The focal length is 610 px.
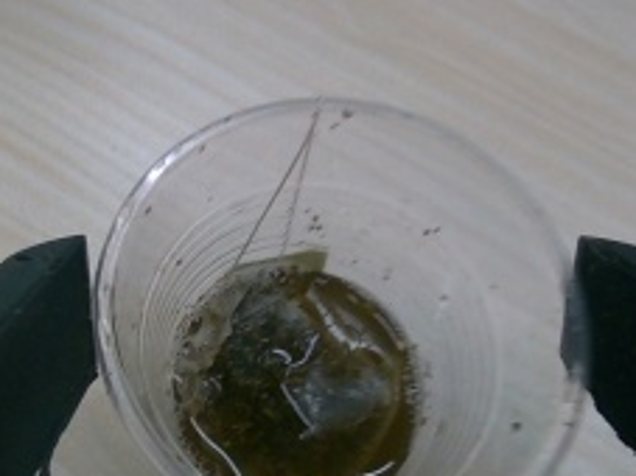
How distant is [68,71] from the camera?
0.703 feet

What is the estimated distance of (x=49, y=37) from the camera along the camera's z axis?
220mm

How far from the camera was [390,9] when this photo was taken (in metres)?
0.26

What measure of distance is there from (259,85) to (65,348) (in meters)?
0.16

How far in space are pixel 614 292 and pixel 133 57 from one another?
18.9 centimetres

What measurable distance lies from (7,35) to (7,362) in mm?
193

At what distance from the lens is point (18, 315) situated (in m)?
0.07

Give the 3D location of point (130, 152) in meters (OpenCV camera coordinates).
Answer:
(-0.064, -0.029, 0.202)

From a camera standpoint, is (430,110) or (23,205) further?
(430,110)

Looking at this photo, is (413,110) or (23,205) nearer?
(23,205)

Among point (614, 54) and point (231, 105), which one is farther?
point (614, 54)

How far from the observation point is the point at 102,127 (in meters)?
0.20

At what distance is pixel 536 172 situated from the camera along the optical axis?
226 mm

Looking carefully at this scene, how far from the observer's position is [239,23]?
0.785 feet

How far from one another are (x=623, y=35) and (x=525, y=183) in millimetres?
103

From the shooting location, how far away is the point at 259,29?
0.24 m

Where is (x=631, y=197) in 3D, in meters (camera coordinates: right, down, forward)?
(0.113, -0.015, 0.228)
